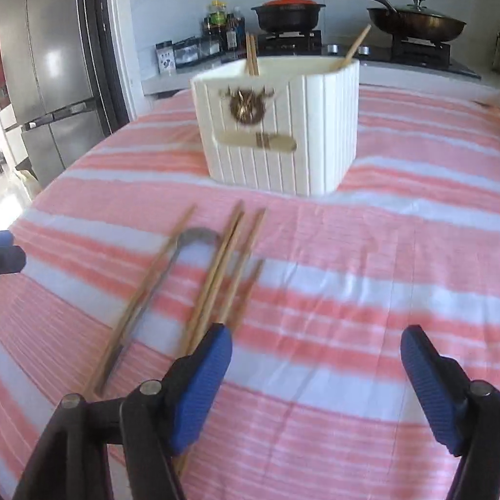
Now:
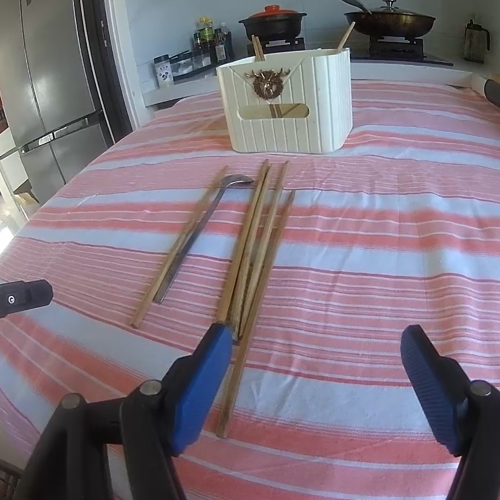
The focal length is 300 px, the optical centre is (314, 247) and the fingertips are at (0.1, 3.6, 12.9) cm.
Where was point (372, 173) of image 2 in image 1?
[367, 240]
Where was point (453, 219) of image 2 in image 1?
[456, 329]
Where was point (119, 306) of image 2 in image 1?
[62, 386]
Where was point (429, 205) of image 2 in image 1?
[430, 303]
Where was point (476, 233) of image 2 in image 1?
[480, 353]
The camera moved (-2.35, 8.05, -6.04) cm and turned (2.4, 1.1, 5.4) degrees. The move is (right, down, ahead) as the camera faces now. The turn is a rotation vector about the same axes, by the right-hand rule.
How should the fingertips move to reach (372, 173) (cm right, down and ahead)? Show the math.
In image 1: (367, 240)
Lens distortion: small
Corrected for the turn = (367, 240) rotated by (-2.4, -1.1, -5.4) degrees = (361, 248)
Disparity in y = 248 - 173 = 75 px
Pixels from centre = 248 - 247 = 1 px
Depth = (focal length * move down - pixels from centre * move ahead) / disparity = (300 * 8.05 - 1 * (-6.04)) / 75 = (2415 - (-6.04)) / 75 = 2421.04 / 75 = 32.3 cm
Right of the camera ≈ 6.5 cm
Down from the camera ≈ -8.2 cm
From the fingertips = (right, down, depth) - fingertips = (6.5, -8.2, 32.3) - (0.1, 3.6, 12.9) = (6.4, -11.8, 19.4) cm
Between the fingers? no
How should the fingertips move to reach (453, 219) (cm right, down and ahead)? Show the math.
In image 1: (456, 329)
Lens distortion: too large to triangulate
Depth ≈ 24.6 cm
Right of the camera ≈ 12.3 cm
Down from the camera ≈ -2.5 cm
From the fingertips = (right, down, depth) - fingertips = (12.3, -2.5, 24.6) - (0.1, 3.6, 12.9) = (12.2, -6.1, 11.7) cm
Between the fingers? no
